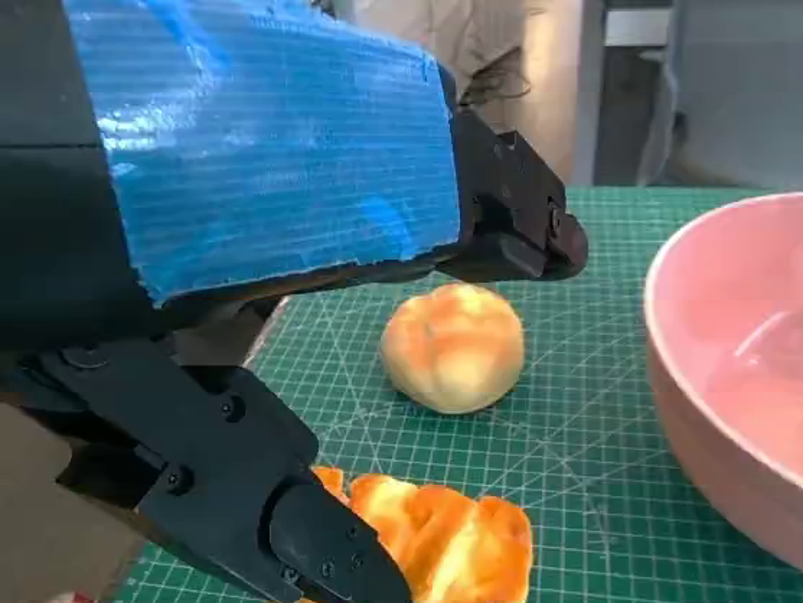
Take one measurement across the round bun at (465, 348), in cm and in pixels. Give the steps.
Physical span ≈ 7.8 cm
Edge pixels: (381, 348), (524, 348)
Apparent span = 524 − 381 = 143 px
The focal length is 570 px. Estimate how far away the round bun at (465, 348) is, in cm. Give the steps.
Depth = focal length × physical span / apparent span = 570 × 7.8 / 143 = 31.1 cm
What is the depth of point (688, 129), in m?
1.021
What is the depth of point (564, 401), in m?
0.313
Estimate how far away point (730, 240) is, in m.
0.284
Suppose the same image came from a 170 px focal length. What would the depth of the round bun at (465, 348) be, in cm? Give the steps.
Depth = focal length × physical span / apparent span = 170 × 7.8 / 143 = 9.3 cm
